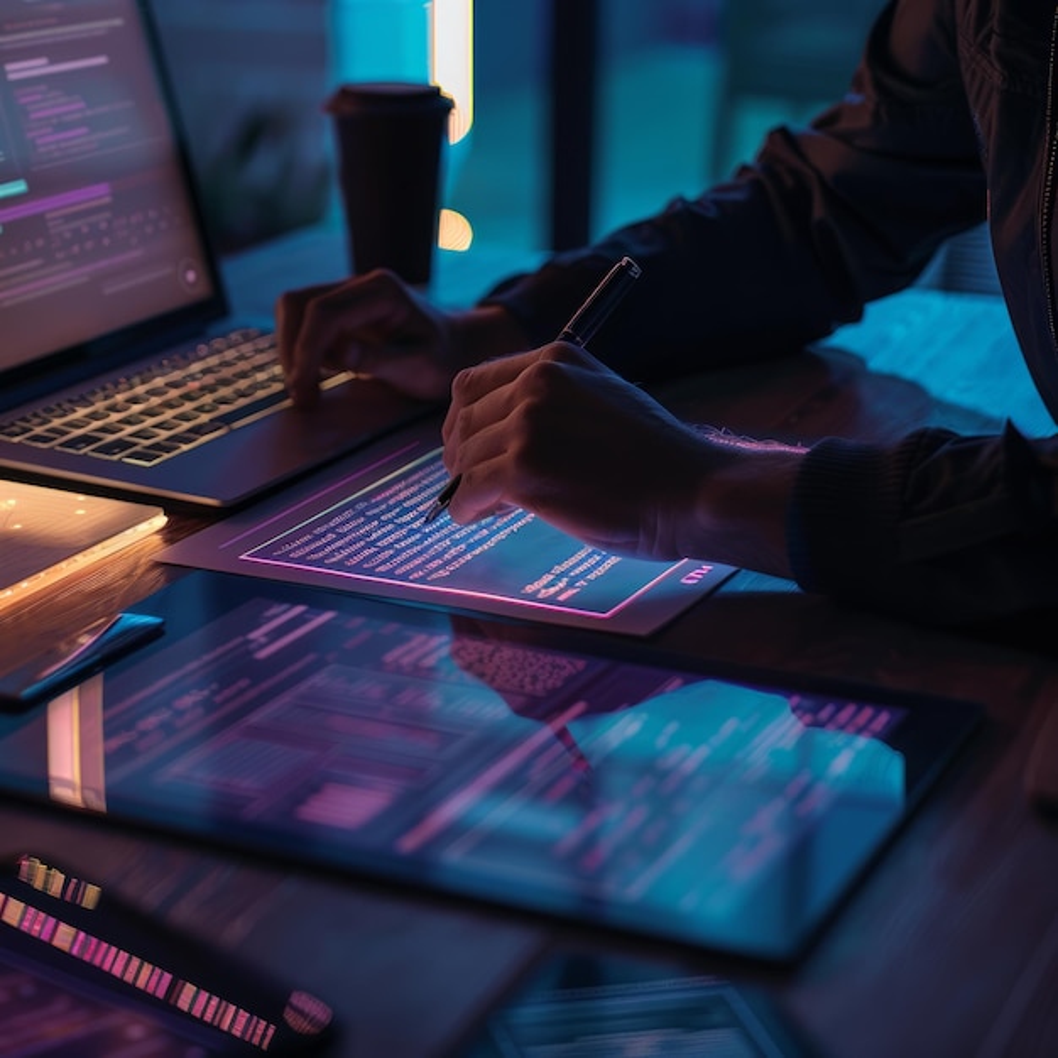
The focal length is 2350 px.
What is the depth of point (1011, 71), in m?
1.222
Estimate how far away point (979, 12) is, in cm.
126.2
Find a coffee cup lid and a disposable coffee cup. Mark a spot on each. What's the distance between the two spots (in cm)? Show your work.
Coffee cup lid: pixel (386, 97), depth: about 153.1 cm
Disposable coffee cup: pixel (391, 173), depth: about 155.0 cm
Gap across the image: about 4.7 cm
Depth gap = 155.0 - 153.1 = 1.9 cm
Straight-line distance = sqrt(gap across the image^2 + depth gap^2) = sqrt(4.7^2 + 1.9^2) = 5.1 cm
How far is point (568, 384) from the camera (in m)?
1.061
